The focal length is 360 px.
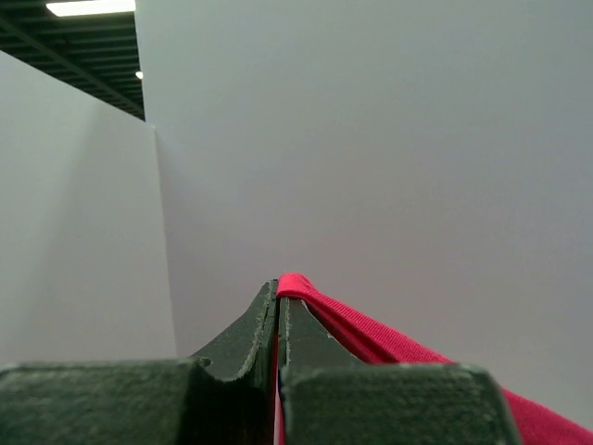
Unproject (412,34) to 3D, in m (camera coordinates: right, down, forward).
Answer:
(0.233, -0.403, 0.756)

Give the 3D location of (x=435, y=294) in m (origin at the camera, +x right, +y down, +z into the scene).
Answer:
(0.293, 0.152, 0.796)

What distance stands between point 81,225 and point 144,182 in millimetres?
205

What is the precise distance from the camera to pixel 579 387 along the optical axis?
813mm

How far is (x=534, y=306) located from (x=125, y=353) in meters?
0.85

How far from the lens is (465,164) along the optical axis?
30.43 inches

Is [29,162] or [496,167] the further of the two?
[496,167]

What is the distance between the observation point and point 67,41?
3.56 meters

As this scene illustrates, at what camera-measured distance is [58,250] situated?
1.773 feet

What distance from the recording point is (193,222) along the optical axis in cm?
80.3

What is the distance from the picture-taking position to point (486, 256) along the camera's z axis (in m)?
0.79

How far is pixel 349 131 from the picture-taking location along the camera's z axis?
77.6cm

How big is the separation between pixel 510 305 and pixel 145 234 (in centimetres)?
80.8

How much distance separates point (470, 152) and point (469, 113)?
0.08m

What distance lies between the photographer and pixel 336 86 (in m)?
0.77

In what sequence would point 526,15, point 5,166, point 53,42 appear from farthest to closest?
point 53,42
point 526,15
point 5,166

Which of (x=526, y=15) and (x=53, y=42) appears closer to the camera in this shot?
(x=526, y=15)
